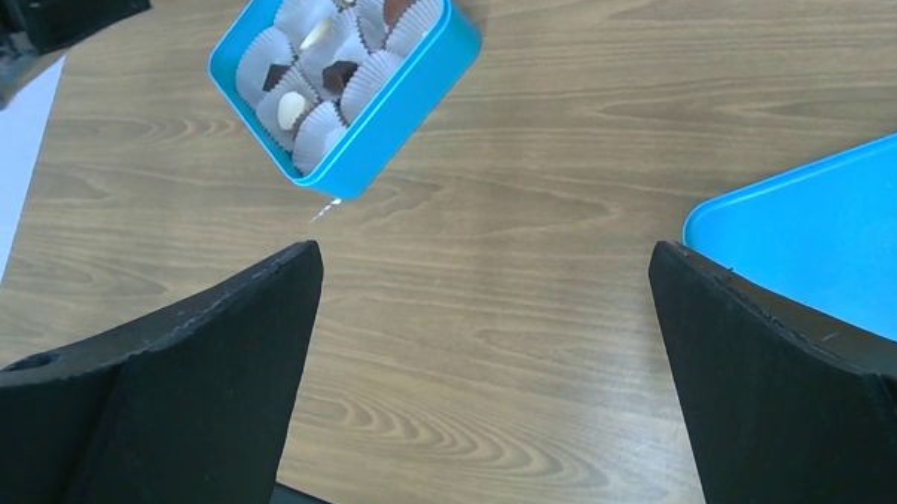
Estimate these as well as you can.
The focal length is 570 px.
the teal box at [448, 49] forward distance from tips along the gripper's axis ... 27.5 cm
gripper lateral delta to the teal box at [448, 49] ... left: 0.5 cm
